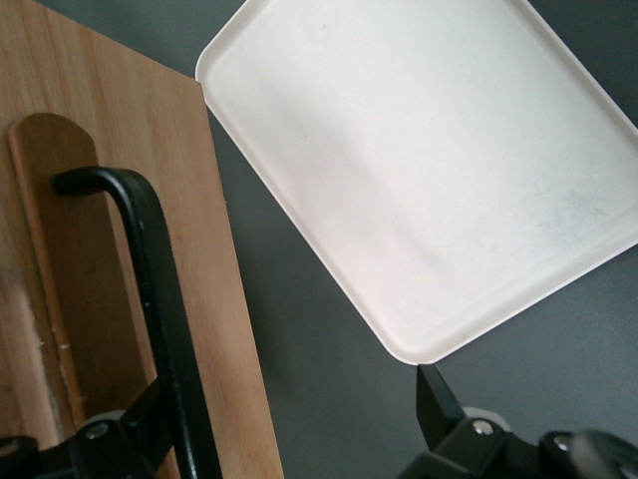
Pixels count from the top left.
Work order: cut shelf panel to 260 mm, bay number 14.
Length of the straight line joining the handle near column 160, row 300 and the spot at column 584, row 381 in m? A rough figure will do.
0.37 m.
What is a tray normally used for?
A tray is normally used for holding or carrying things.
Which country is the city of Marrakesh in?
Marrakesh is in Morocco.
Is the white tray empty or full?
The white tray is empty.
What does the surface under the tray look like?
It is a plain, dark grey surface.
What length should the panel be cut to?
The panel should be cut to 260 mm.
